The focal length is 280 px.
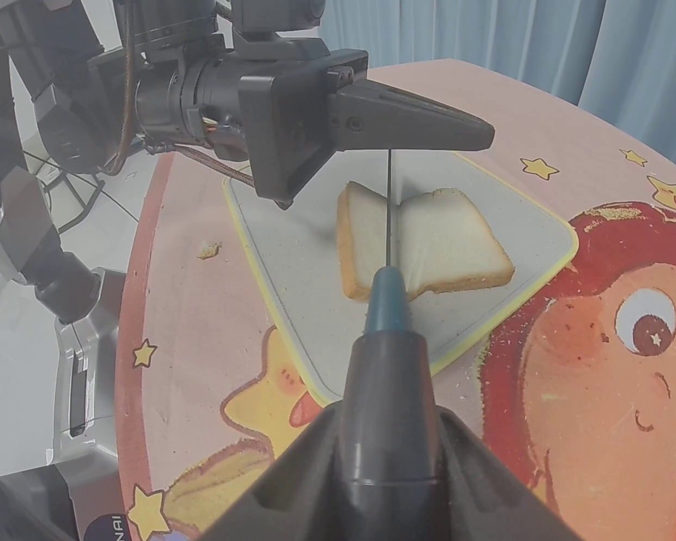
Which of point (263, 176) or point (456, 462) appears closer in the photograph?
point (456, 462)

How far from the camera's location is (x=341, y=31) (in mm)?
1908

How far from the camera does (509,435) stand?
0.331 feet

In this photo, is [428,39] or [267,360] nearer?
[267,360]

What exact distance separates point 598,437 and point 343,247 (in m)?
0.169

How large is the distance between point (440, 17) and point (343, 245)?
147.6cm

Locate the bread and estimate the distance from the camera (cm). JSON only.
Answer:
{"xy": [424, 253], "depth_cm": 15.6}

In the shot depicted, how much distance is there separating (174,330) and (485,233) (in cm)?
20.6

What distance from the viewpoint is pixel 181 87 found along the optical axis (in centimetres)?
12.5

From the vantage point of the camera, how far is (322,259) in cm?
18.4

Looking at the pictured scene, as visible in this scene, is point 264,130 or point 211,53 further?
point 211,53

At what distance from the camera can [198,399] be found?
144 mm

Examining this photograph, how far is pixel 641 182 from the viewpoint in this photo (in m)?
0.174

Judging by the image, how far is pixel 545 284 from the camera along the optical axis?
14.0cm

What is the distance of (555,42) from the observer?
0.559m

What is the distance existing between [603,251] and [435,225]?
12.6cm

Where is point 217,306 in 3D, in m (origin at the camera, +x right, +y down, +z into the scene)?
(-0.078, 0.023, 0.180)

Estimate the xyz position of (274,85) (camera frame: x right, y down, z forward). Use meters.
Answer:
(-0.023, -0.060, 0.084)
